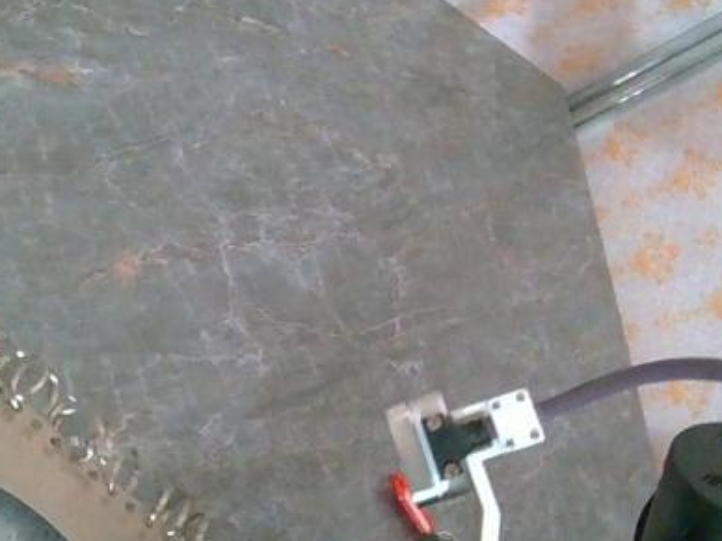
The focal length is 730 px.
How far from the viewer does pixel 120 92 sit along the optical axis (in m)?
0.375

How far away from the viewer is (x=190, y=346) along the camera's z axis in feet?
1.155

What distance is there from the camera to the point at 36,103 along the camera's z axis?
0.337 metres

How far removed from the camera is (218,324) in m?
0.370

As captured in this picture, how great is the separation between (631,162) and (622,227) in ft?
0.247

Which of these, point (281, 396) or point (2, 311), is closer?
point (2, 311)

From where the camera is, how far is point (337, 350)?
0.429 meters

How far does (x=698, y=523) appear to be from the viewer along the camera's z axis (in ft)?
0.690

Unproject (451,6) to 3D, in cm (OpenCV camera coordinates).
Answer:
(8.4, -24.8, 71.3)

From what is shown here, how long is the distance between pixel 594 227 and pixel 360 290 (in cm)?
41.2

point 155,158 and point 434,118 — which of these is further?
point 434,118

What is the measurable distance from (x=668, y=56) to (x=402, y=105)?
390 mm

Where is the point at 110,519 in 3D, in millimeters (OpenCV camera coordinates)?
(-103, 103, 290)

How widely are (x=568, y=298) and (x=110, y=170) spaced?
0.459 meters

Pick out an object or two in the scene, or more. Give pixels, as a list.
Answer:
- red fleck [402,502]

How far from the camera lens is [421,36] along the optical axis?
2.116ft

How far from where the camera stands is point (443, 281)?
21.14 inches

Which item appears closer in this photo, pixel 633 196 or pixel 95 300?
pixel 95 300
